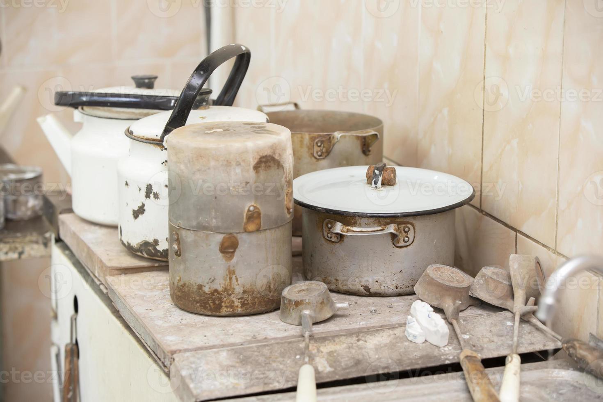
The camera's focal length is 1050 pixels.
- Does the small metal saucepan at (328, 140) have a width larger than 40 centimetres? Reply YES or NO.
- NO
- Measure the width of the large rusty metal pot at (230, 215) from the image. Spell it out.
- fifteen centimetres
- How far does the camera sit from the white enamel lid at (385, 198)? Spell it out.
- one hundred thirty-eight centimetres
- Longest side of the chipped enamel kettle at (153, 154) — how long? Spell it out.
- thirty-one centimetres
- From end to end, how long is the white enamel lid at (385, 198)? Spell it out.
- twenty-four centimetres
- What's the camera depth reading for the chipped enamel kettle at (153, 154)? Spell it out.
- one hundred forty-four centimetres
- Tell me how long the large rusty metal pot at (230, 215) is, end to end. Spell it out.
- twenty-four centimetres
